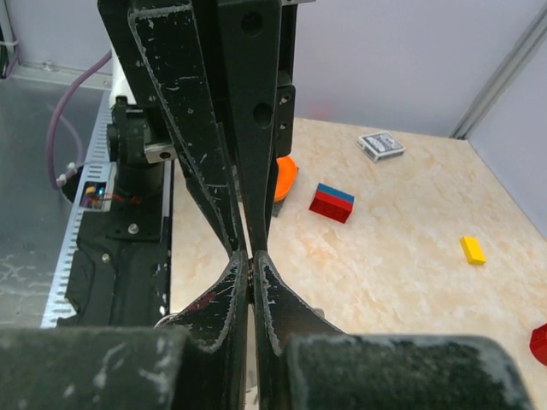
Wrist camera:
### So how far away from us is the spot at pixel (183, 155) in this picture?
It's roughly 0.151 m from the lens.

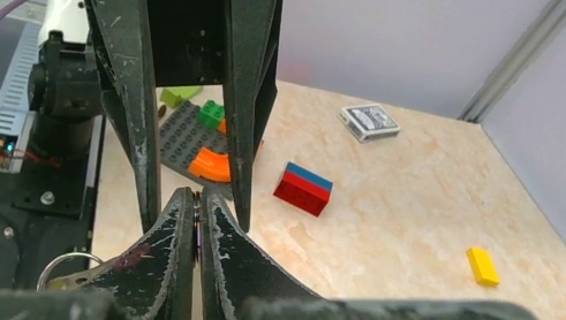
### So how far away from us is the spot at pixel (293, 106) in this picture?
It's roughly 0.807 m from the lens.

